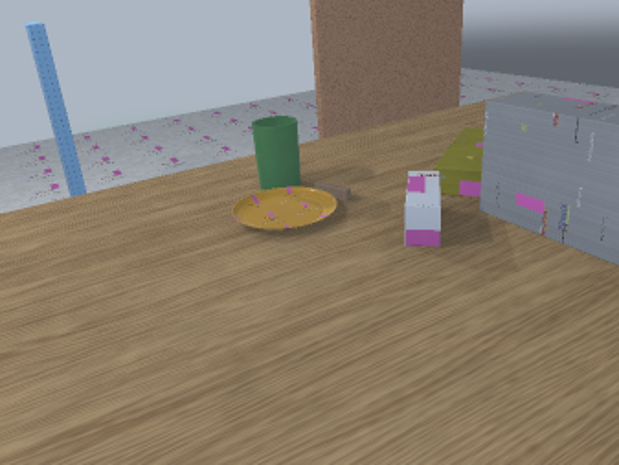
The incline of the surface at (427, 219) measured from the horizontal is 90 degrees.
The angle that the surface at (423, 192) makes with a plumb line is 90 degrees.
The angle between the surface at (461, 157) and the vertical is 90 degrees.
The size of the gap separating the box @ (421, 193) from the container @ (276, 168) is 17.6 cm.
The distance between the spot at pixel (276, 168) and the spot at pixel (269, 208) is 7.4 cm.
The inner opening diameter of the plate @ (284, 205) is 13.7 cm.
